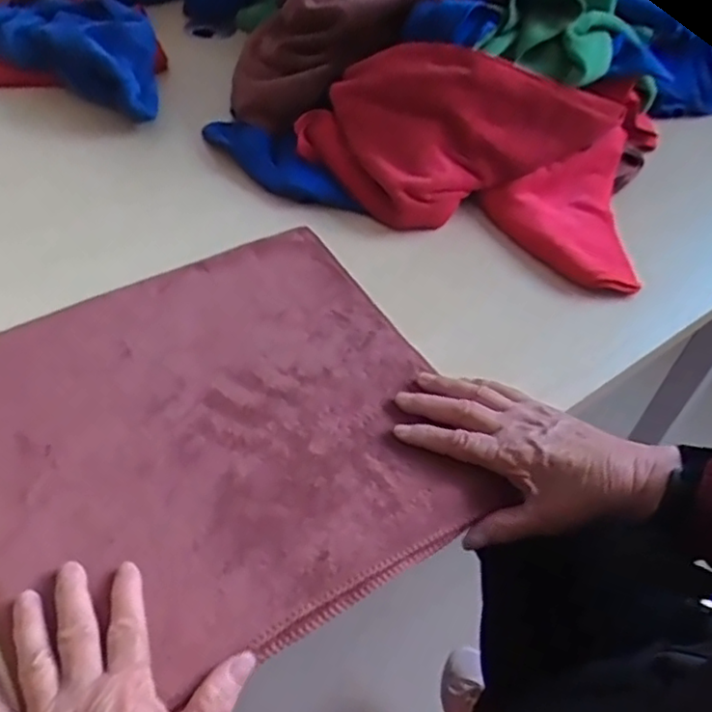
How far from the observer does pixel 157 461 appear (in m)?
0.45

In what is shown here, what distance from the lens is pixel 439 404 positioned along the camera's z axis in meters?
0.48

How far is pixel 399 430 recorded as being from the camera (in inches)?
18.51

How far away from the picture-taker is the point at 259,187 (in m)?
0.68

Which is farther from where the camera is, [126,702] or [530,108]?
[530,108]

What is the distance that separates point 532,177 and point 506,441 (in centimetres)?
31.1

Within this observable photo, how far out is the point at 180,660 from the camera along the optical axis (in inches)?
14.61

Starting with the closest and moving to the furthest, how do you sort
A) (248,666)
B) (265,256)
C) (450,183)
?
(248,666)
(265,256)
(450,183)

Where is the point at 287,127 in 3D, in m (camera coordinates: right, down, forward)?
(-0.071, -0.233, 0.690)

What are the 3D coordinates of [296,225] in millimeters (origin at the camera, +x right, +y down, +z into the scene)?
(-56, -122, 631)

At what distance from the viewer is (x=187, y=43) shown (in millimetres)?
948

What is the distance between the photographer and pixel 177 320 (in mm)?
539

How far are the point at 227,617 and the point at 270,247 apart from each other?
1.064 feet

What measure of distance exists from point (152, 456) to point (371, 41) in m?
0.47

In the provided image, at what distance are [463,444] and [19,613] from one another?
28.1 centimetres

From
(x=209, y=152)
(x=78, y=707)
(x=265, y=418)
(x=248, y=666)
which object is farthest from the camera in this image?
(x=209, y=152)

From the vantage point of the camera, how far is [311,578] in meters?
0.40

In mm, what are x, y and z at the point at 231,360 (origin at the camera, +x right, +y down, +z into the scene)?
(-96, 3, 516)

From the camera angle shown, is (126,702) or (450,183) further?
(450,183)

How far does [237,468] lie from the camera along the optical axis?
44.9cm

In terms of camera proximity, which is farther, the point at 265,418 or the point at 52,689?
the point at 265,418

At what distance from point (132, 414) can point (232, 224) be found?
0.779 feet

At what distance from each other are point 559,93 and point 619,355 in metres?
0.77
